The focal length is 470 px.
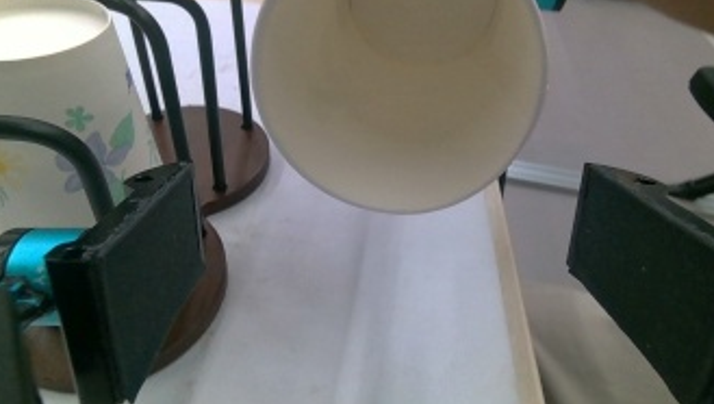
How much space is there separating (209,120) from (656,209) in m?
0.212

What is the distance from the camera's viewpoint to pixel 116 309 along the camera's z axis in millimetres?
68

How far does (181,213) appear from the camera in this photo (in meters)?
0.090

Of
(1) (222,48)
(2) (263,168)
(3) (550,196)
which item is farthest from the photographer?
(3) (550,196)

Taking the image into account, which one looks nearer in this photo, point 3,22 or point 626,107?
point 3,22

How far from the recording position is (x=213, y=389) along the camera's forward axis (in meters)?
0.200

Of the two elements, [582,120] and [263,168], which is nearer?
[263,168]

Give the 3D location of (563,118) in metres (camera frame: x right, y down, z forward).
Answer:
(0.625, -0.255, 1.435)

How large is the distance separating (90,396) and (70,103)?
0.359 ft

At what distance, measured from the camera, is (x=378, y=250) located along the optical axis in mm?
267

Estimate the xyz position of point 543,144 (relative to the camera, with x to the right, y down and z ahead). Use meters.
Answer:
(0.519, -0.162, 1.319)

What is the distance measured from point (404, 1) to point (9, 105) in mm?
132

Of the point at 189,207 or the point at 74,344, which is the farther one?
the point at 189,207

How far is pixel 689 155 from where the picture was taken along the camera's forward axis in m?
1.333

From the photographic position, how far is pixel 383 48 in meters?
0.175

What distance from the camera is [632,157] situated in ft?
4.272

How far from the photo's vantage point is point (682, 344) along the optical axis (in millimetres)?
75

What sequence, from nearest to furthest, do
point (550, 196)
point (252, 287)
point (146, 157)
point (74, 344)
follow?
1. point (74, 344)
2. point (146, 157)
3. point (252, 287)
4. point (550, 196)

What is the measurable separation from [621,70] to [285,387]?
6.375 feet

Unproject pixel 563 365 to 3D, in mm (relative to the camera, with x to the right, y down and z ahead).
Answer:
(160, 127, 374)

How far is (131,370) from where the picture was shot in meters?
0.072

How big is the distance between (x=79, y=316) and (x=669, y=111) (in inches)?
71.85

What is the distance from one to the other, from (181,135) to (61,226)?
64mm
